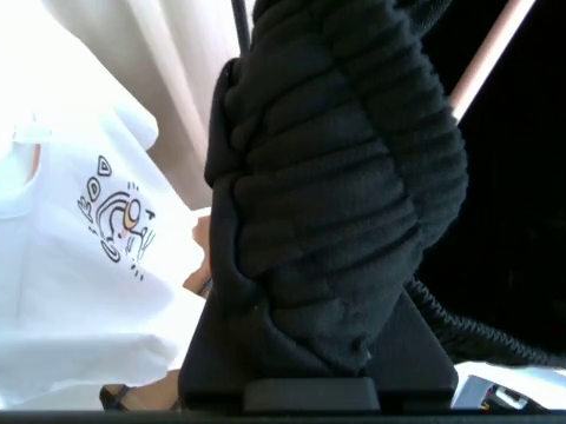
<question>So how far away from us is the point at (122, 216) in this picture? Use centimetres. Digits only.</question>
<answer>61.3</answer>
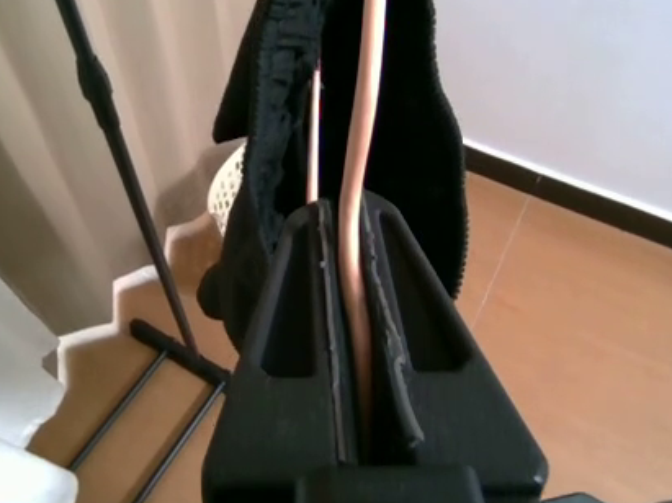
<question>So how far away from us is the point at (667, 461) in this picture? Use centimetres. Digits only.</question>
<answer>114.5</answer>
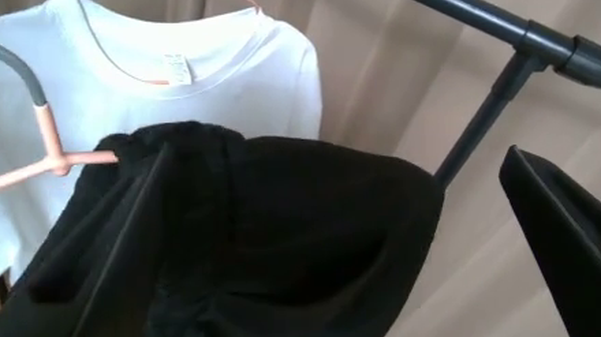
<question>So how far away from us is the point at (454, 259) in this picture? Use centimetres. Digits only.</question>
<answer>89.3</answer>
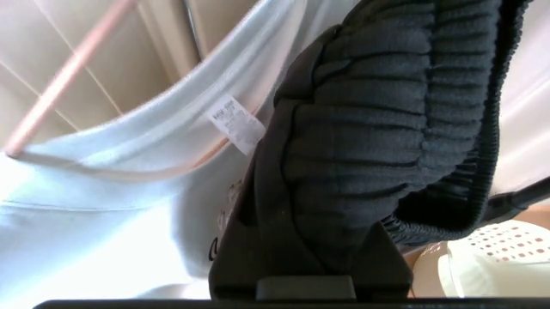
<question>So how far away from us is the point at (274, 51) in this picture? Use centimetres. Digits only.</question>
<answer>22.4</answer>
